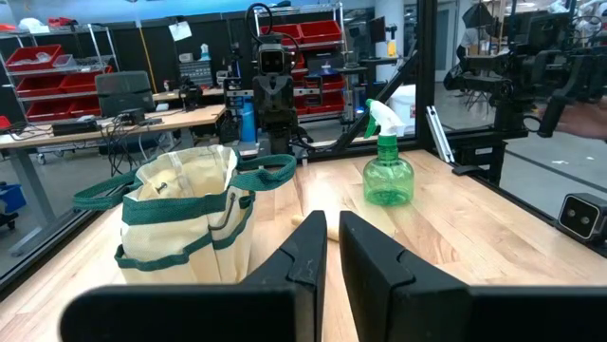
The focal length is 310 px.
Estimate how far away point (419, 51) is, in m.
0.699
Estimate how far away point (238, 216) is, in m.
0.318
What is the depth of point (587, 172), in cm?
250.4
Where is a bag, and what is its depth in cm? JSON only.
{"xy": [169, 188], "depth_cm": 39.8}
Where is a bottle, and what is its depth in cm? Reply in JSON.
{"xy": [389, 170], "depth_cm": 49.9}
